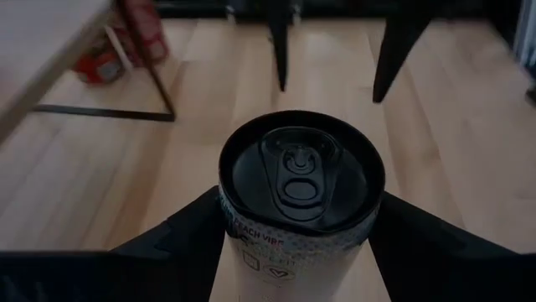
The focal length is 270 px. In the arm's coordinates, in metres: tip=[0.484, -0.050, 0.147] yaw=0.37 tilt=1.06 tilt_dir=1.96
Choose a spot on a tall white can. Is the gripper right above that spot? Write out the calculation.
Tall white can: pixel (299, 197)
Spot straight below the gripper: (294, 200)
Gap right in the image: about 0.000 m
Gap up in the image: about -0.014 m
Image right, in the arm's axes = (cos(yaw), sin(yaw)) = (cos(0.37), sin(0.37)) = (0.932, 0.362)
Image up, in the arm's axes = (-sin(yaw), cos(yaw)) = (-0.362, 0.932)
Move = gap right * image right + gap up * image up = 0.000 * (0.932, 0.362) + (-0.014) * (-0.362, 0.932) = (0.005, -0.013) m
New position = tip + move = (0.484, -0.050) + (0.005, -0.013) = (0.489, -0.063) m
Length of the move = sqrt(0.005^2 + (-0.013)^2) = 0.014 m
Lined up (within 0.02 m)? 0.014 < 0.02, so yes
